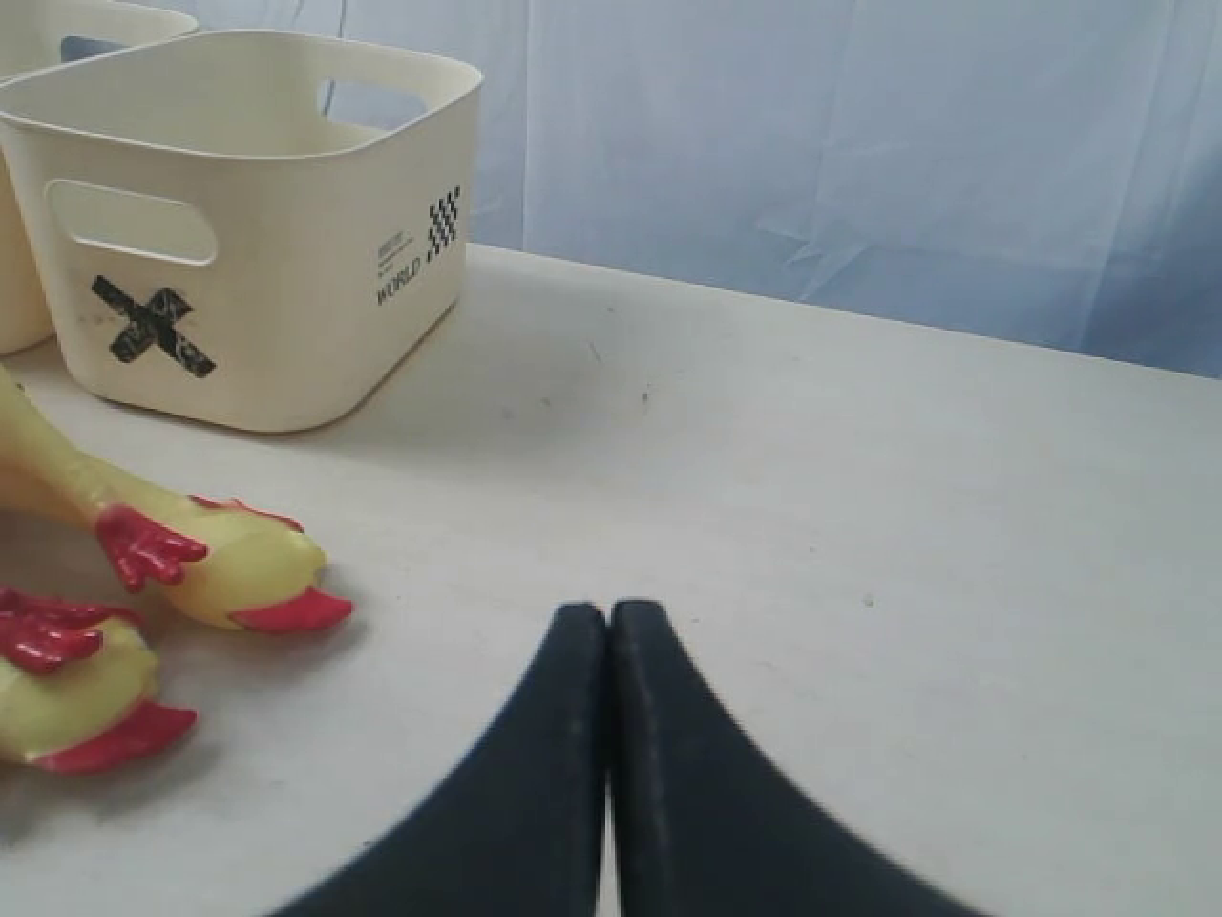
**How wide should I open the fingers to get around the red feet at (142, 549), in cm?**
About 2.3 centimetres

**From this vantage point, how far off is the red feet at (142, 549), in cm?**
About 30.8 centimetres

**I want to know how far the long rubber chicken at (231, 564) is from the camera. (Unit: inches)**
About 13.0 inches

